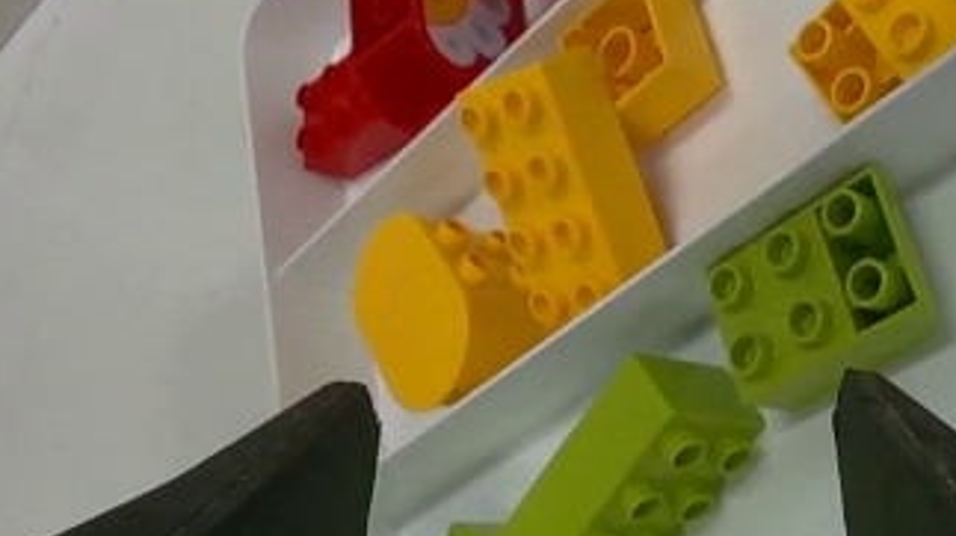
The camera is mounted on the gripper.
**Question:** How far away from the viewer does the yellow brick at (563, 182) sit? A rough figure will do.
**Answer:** 0.27 metres.

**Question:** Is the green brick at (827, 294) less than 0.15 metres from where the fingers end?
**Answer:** yes

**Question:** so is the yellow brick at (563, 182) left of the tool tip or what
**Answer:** yes

